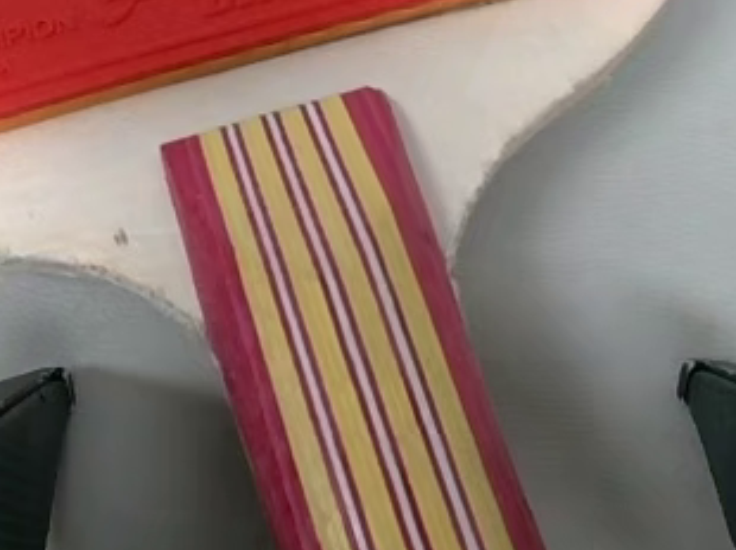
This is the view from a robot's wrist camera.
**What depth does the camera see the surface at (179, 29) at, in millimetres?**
about 105 mm

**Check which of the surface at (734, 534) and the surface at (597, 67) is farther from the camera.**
the surface at (597, 67)

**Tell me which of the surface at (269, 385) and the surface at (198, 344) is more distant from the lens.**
the surface at (198, 344)

